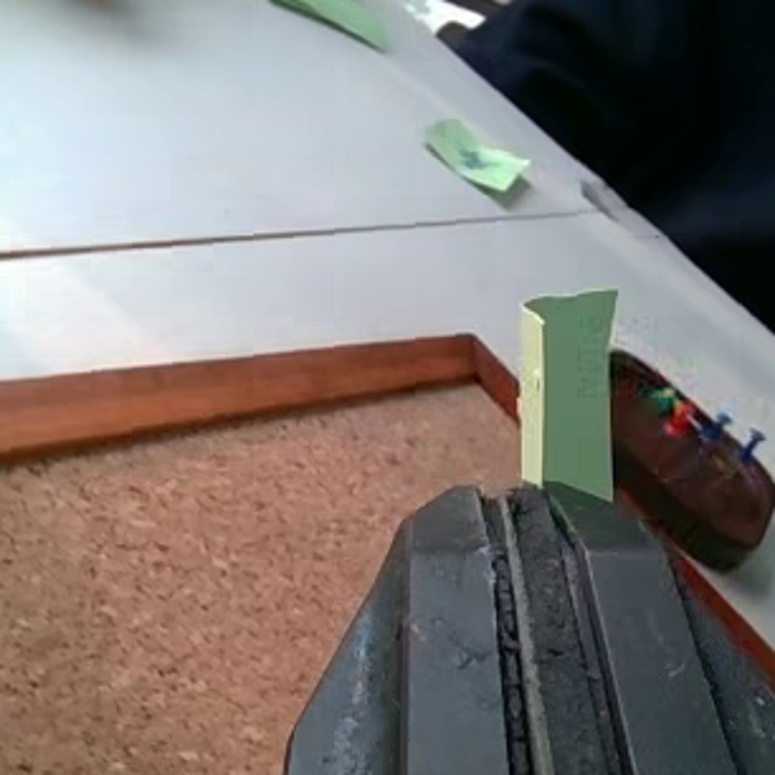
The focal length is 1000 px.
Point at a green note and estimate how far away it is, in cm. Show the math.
Position in the image: (563, 411)
Edges: (520, 393), (609, 395)
Span in pixels = √((609 − 520)² + (395 − 393)²) = 89 px
Real span ≈ 1.1 cm
Distance from the camera = focal length × real span / span in pixels = 1000 × 1.1 / 89 = 12.4 cm
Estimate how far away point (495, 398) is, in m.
0.32
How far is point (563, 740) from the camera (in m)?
0.06
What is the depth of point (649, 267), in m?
0.61
